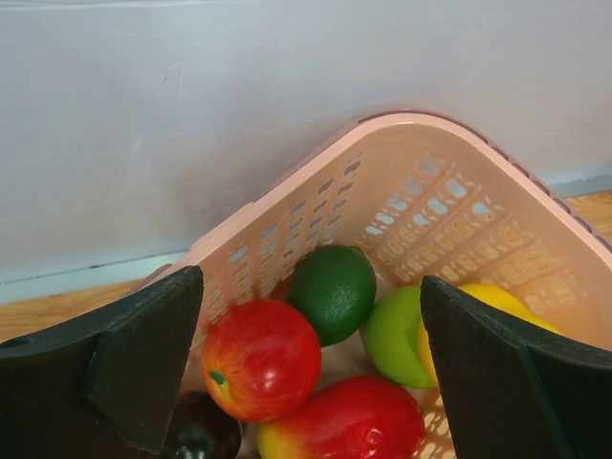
Query: Looking at the image, is the dark green fruit near (332, 284) situated on the gripper's left or right?
Result: It's right for the dark green fruit near (332, 284).
Query: Which side of the fingers is the basket near (408, 185) on, and how far over (cm)?
Result: About 6.6 cm to the right.
Query: Report the distance the yellow fruit near (495, 296) lies ahead of the fingertips along the gripper's heading. Give it in cm.
Result: Close to 4.7 cm.
Query: Relative to my gripper, is the yellow fruit near (495, 296) on the left or the right?
Result: Right, as far as I can tell.
Query: From the wrist camera view, how far is the red apple near (262, 348) from the fingertips (cm)?
Result: About 10.7 cm from the red apple near (262, 348).
Query: What's the forward offset of the basket near (408, 185) from the fingertips along the tool axis (cm)?
Result: 11.2 cm in the pointing direction.
